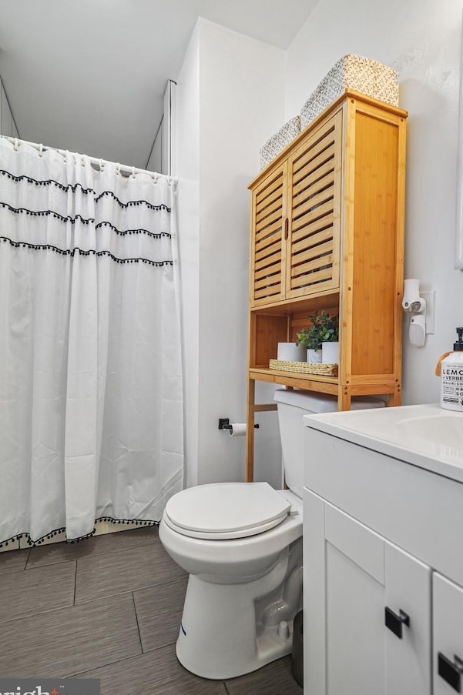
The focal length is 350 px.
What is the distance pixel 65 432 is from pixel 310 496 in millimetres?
1358

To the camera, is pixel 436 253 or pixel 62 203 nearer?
pixel 436 253

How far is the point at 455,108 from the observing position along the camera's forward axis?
3.36 feet

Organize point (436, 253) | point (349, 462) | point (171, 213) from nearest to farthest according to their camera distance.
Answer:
point (349, 462)
point (436, 253)
point (171, 213)

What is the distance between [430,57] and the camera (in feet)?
3.60

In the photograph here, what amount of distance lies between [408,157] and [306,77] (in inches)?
36.3

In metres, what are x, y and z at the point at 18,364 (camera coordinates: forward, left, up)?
(1.70, 1.04, -0.08)

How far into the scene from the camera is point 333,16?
1.54 metres

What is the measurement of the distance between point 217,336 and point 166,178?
0.99 meters

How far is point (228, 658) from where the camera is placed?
108 cm

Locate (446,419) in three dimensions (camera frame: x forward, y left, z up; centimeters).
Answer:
(87, -53, -18)

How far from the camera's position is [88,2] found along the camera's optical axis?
5.36 feet

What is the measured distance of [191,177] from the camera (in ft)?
6.00

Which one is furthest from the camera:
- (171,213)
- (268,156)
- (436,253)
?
(171,213)

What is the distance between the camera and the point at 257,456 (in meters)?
1.85

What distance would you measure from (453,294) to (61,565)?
75.9 inches

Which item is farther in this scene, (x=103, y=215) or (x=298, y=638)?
(x=103, y=215)

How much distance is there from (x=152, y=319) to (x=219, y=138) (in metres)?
0.99

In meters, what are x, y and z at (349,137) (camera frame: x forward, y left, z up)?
(1.05, -0.35, 0.63)

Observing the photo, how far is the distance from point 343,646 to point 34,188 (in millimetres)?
2092

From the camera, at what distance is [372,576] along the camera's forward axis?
0.62 meters

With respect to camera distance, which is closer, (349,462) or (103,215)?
(349,462)

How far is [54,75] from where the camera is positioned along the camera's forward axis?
209 cm
